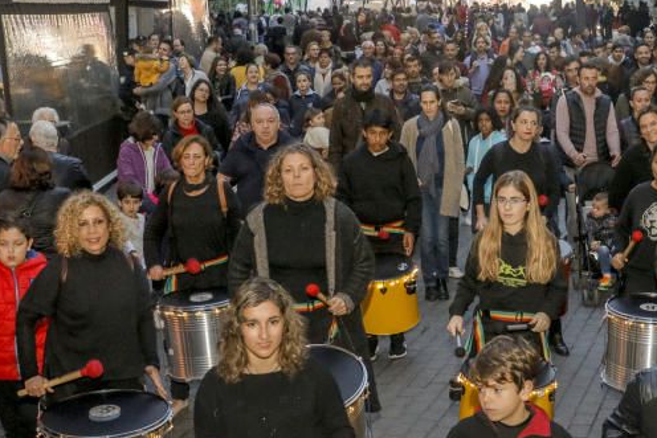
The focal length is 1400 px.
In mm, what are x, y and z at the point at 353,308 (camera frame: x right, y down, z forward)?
(134, 490, 7645)

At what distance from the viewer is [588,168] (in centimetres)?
1302

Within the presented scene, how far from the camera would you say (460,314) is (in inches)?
274

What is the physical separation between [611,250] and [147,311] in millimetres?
4516

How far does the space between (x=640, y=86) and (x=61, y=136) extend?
6.24 m

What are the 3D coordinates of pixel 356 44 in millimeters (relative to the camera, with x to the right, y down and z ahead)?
(592, -3593, 28994)

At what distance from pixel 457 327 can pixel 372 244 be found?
374cm

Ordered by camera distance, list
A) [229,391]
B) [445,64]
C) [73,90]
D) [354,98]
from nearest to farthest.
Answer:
1. [229,391]
2. [354,98]
3. [445,64]
4. [73,90]

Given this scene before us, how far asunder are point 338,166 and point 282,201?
196 inches

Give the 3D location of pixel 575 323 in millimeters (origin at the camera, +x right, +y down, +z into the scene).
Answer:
(2069, 877, 11640)

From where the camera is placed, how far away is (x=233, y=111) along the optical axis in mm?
17032

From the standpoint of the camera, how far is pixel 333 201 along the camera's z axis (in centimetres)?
772

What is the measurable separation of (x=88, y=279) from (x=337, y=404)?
1964mm

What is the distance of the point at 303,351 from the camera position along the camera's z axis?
5433 mm

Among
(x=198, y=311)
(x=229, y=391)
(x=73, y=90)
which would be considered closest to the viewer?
(x=229, y=391)

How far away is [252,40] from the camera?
26.2 meters

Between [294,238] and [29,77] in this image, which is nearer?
[294,238]

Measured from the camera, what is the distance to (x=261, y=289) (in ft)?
18.0

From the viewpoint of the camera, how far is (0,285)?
7.79m

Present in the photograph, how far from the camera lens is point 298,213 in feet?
25.1

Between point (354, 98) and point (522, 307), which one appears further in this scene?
point (354, 98)

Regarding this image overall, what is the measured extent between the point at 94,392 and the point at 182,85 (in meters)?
12.8

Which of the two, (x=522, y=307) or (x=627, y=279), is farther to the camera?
(x=627, y=279)
